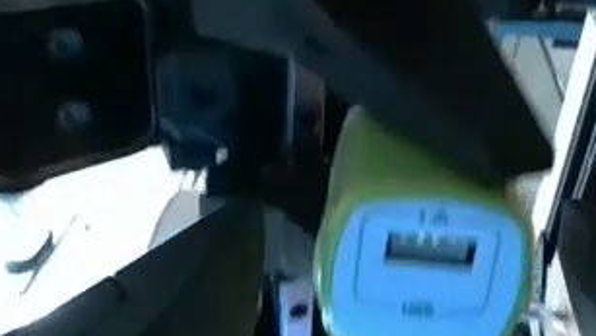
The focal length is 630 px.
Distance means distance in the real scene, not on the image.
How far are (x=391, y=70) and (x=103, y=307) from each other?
0.054 meters

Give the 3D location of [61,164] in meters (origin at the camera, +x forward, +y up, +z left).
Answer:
(0.154, 0.001, 0.055)

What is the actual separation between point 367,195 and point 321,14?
0.039 metres

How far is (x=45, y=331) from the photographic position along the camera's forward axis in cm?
6.7

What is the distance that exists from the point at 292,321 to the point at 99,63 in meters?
0.091

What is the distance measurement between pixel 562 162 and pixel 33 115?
622mm

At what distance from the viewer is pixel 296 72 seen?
0.155 metres

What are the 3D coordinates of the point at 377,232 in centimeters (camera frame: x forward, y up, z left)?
(8.4, -0.8, -1.1)

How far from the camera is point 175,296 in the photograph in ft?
0.235

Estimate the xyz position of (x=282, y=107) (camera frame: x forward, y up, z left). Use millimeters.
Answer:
(162, 16, 4)

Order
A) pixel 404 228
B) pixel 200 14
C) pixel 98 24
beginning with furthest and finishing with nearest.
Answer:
pixel 98 24 → pixel 200 14 → pixel 404 228

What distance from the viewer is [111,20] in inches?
5.94

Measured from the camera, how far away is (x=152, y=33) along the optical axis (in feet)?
0.511

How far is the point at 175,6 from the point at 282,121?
0.126 ft

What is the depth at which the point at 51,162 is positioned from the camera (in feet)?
0.503

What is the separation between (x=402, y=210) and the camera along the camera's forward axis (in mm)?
82

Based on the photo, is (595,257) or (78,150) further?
(78,150)

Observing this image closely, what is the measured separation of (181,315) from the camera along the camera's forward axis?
0.067 meters

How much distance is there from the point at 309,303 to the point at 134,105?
78 mm

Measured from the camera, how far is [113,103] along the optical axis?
0.157 metres

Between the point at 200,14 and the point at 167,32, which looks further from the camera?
the point at 167,32

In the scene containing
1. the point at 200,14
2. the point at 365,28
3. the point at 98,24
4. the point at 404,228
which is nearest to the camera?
the point at 404,228
